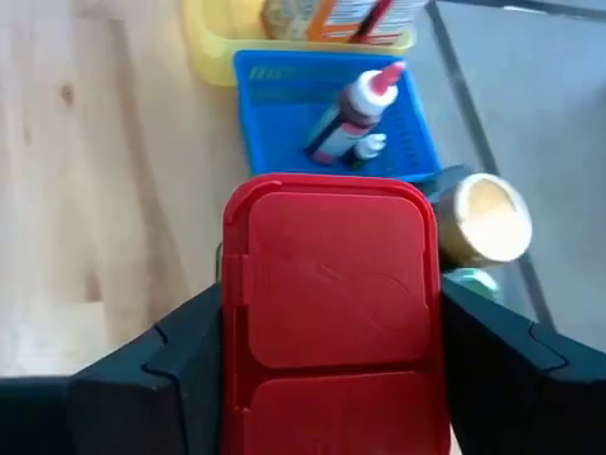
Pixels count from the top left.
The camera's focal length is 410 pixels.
The spot at pixel [366, 130] and the spot at pixel [389, 254] differ in depth, and the closer of them is the spot at pixel [389, 254].
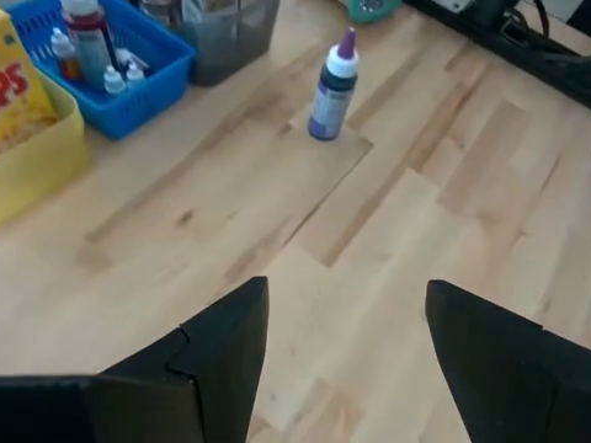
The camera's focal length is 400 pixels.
The spot at pixel [576, 299] and the spot at pixel [128, 302] differ in depth, and the closer of them is the spot at pixel [128, 302].
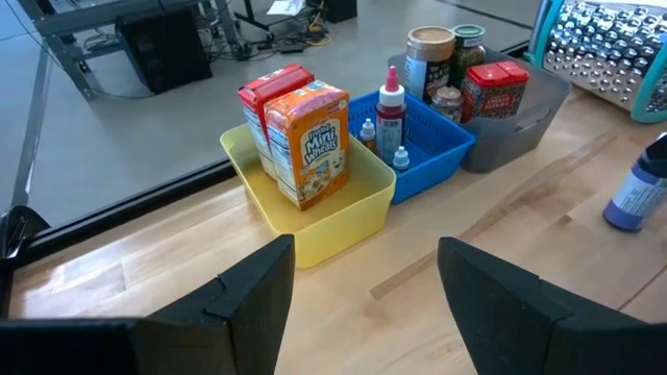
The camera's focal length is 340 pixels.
The spot at pixel [365, 335] and the spot at pixel [142, 128] differ in depth, and the closer of them is the spot at pixel [365, 335].
